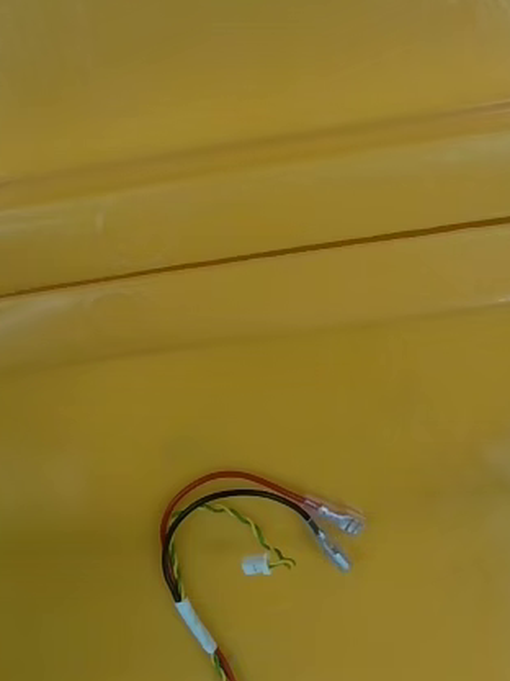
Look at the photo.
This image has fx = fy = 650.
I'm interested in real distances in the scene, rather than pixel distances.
The segment joining the spot at (239, 9) and the spot at (229, 352) has a length of 3.5 in.
The camera depth at the spot at (239, 9) is 6.6 in.
The spot at (229, 352) sits 7.5 in from the camera.
